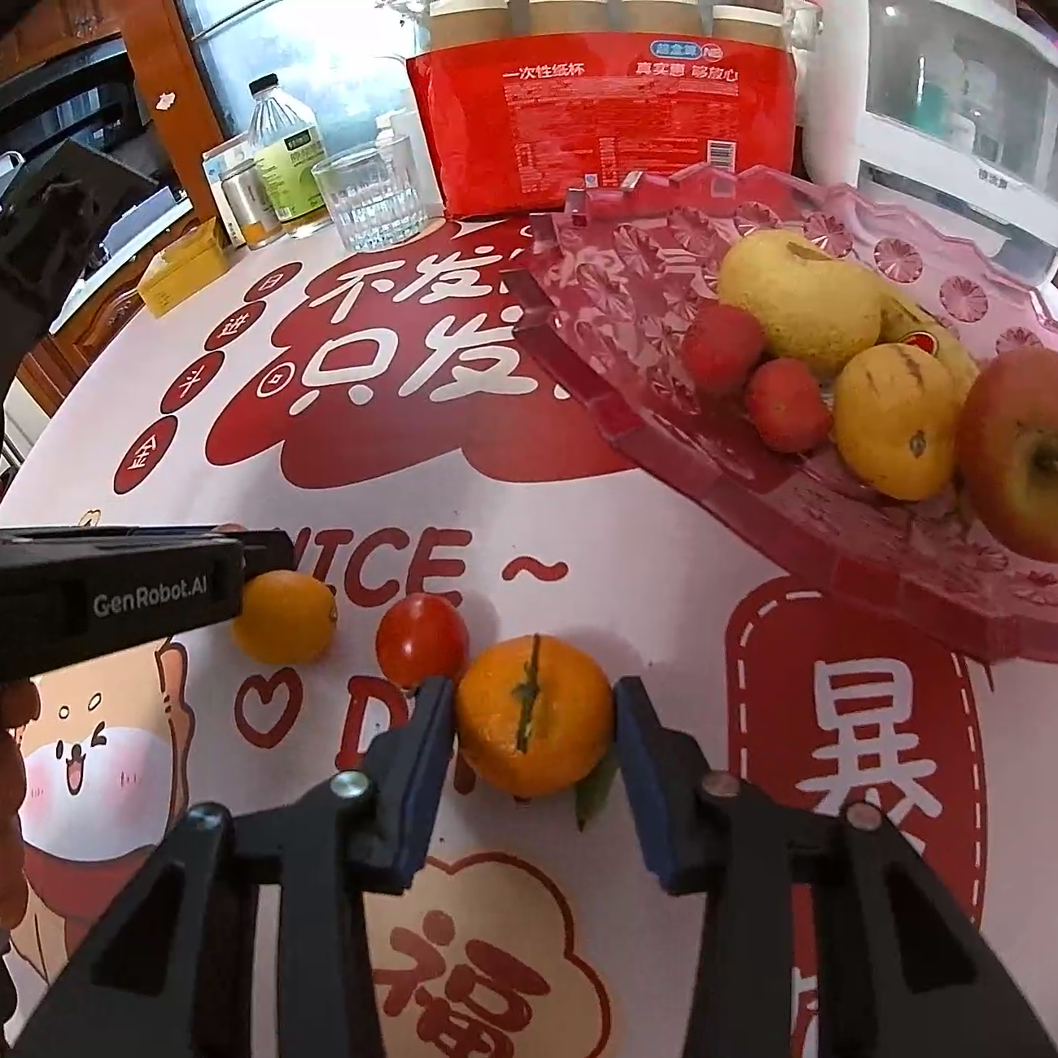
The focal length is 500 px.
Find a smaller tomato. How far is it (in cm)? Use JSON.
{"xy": [419, 633], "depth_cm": 13.1}
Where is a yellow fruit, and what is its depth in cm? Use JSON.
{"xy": [894, 398], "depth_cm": 11.8}
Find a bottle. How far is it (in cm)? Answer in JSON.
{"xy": [293, 163], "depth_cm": 32.1}
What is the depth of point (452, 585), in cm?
16.1
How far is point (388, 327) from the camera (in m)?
0.25
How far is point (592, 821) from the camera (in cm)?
11.9
